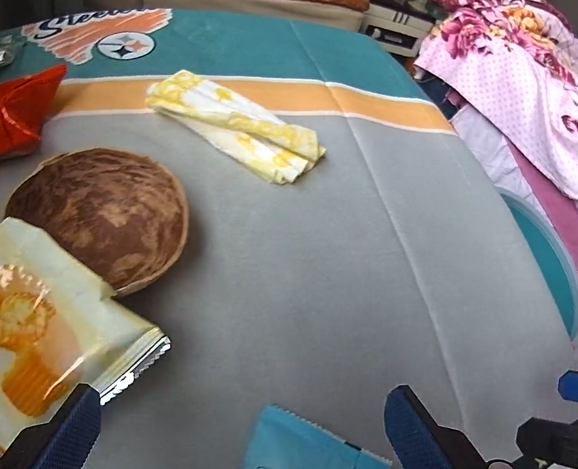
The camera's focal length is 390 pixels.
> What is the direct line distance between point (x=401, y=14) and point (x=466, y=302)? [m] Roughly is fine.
1.45 meters.
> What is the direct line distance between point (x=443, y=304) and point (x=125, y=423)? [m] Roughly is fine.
0.21 meters.
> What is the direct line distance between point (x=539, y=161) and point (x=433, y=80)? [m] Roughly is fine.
0.33 meters.
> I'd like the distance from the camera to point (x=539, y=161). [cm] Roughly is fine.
56 centimeters.
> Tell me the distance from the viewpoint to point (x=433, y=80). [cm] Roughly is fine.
79 centimeters.
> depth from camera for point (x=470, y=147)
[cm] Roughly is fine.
73 centimeters.
